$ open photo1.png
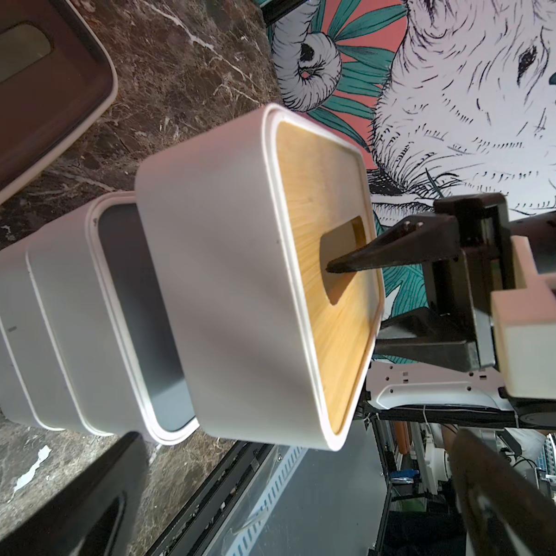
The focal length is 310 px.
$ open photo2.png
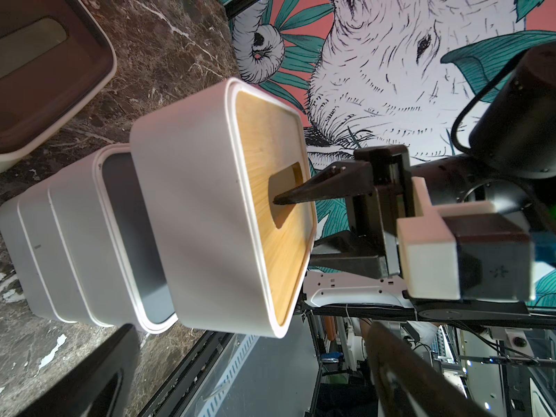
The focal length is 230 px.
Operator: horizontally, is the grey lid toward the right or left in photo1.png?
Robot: left
